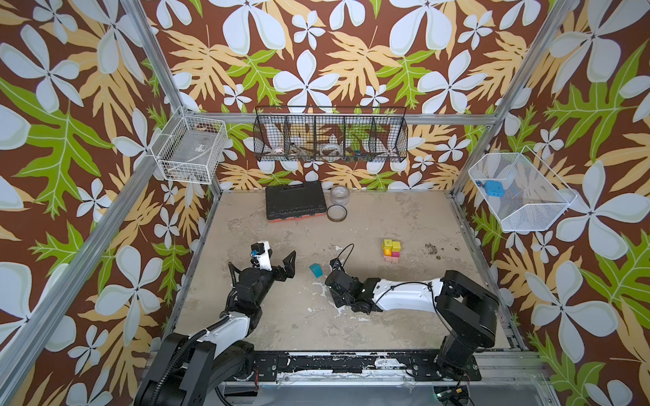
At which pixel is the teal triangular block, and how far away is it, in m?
(317, 269), 0.960 m
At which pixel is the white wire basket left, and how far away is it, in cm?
(189, 150), 86.6 cm
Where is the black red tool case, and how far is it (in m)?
(288, 202), 1.130 m
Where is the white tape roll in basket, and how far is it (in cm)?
(329, 149), 100.8 cm
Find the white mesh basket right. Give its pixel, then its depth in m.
(524, 193), 0.831 m
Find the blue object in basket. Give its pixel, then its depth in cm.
(495, 188), 87.4 cm
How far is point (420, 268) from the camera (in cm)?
97.1
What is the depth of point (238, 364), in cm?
62.0
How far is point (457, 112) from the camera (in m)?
0.952
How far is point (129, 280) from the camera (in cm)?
69.3
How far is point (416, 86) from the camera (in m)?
0.869
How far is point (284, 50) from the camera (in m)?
0.784
